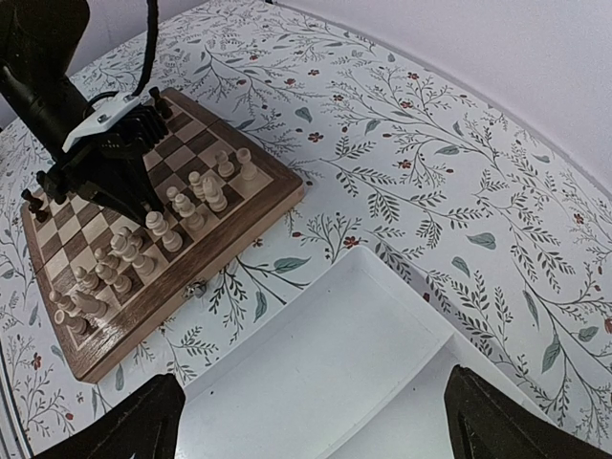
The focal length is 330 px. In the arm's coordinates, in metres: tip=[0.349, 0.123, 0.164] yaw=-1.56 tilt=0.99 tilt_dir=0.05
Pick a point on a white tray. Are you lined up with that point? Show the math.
White tray: at (340, 377)
Where the gripper would land if lowered vertically: (324, 400)
Error right in the picture ~ 0.014 m
Error up in the picture ~ 0.018 m
Picture right, in the arm's axes = (cos(yaw), sin(yaw)) = (cos(-1.56), sin(-1.56)) = (0.011, -1.000)
Picture up, in the arm's axes = (-sin(yaw), cos(yaw)) = (1.000, 0.011)
Move = error right * picture right + error up * picture up = 0.014 * (0.011, -1.000) + 0.018 * (1.000, 0.011) = (0.018, -0.014) m
Target = tip + move = (0.349, 0.123) + (0.018, -0.014) = (0.367, 0.109) m
Length of the move = sqrt(0.018**2 + (-0.014)**2) = 0.023 m
Lined up (within 0.02 m)? 0.023 >= 0.02, so no
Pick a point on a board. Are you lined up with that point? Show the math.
Board: at (62, 244)
Where the gripper would land if lowered vertically: (324, 400)
Error right in the picture ~ -0.282 m
Error up in the picture ~ 0.136 m
Picture right, in the arm's axes = (cos(yaw), sin(yaw)) = (cos(-1.56), sin(-1.56)) = (0.011, -1.000)
Picture up, in the arm's axes = (-sin(yaw), cos(yaw)) = (1.000, 0.011)
Move = error right * picture right + error up * picture up = -0.282 * (0.011, -1.000) + 0.136 * (1.000, 0.011) = (0.133, 0.283) m
Target = tip + move = (0.349, 0.123) + (0.133, 0.283) = (0.482, 0.406) m
Length of the move = sqrt(0.133**2 + 0.283**2) = 0.313 m
Lined up (within 0.02 m)? 0.313 >= 0.02, so no
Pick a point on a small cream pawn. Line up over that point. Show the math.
Small cream pawn: at (243, 155)
Where the gripper would land if lowered vertically: (324, 400)
Error right in the picture ~ -0.064 m
Error up in the picture ~ 0.203 m
Picture right, in the arm's axes = (cos(yaw), sin(yaw)) = (cos(-1.56), sin(-1.56)) = (0.011, -1.000)
Picture up, in the arm's axes = (-sin(yaw), cos(yaw)) = (1.000, 0.011)
Move = error right * picture right + error up * picture up = -0.064 * (0.011, -1.000) + 0.203 * (1.000, 0.011) = (0.202, 0.066) m
Target = tip + move = (0.349, 0.123) + (0.202, 0.066) = (0.551, 0.189) m
Length of the move = sqrt(0.202**2 + 0.066**2) = 0.213 m
Already lined up (within 0.02 m)? 0.213 >= 0.02, so no
